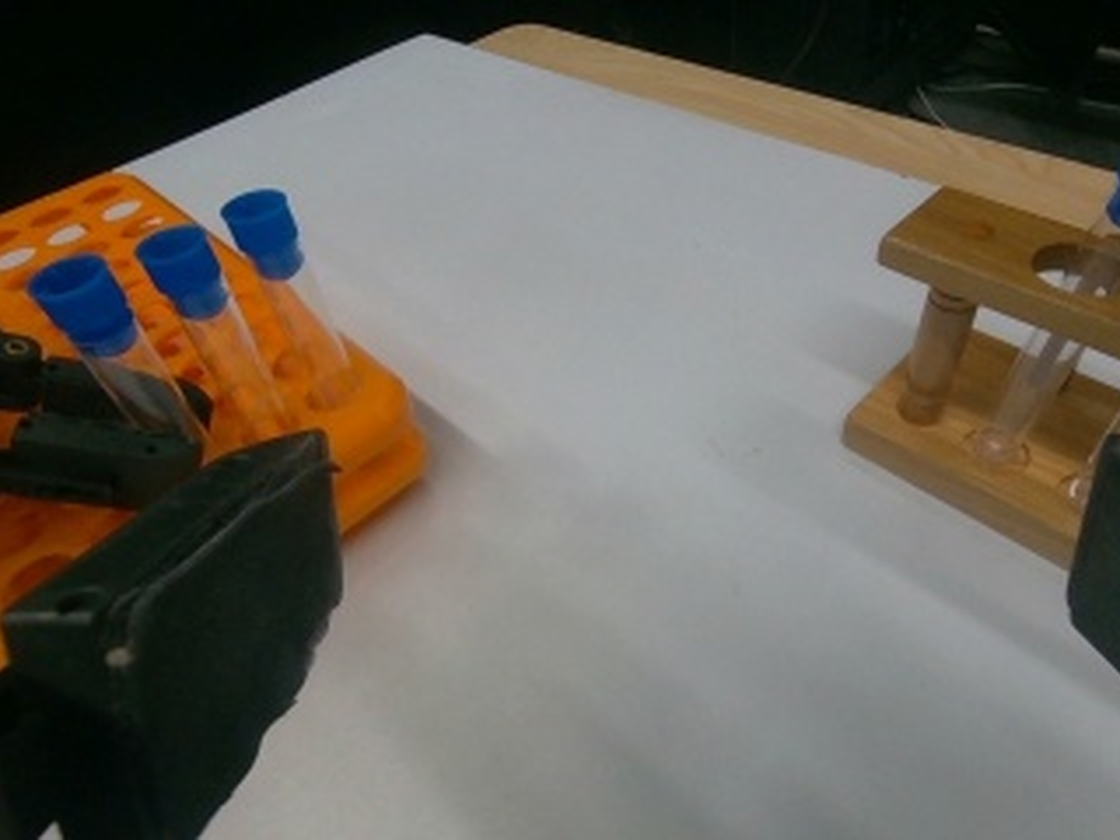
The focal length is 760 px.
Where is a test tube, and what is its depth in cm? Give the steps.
Position in the image: (78, 292)
Edge pixels: (56, 263), (189, 439)
Size in the image = √((189 - 56)² + (439 - 263)²) = 221 px
Physical size ≈ 5.1 cm
Distance = focal length · physical size / size in the image = 760 · 5.1 / 221 = 17.5 cm
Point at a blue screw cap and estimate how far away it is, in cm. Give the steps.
Position in the image: (257, 211)
Edge pixels: (242, 247), (292, 222)
Size in the image = √((292 - 242)² + (247 - 222)²) = 56 px
Physical size ≈ 1.4 cm
Distance = focal length · physical size / size in the image = 760 · 1.4 / 56 = 19.0 cm
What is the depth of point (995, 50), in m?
1.908
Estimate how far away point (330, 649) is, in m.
0.230
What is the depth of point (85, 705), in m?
0.055
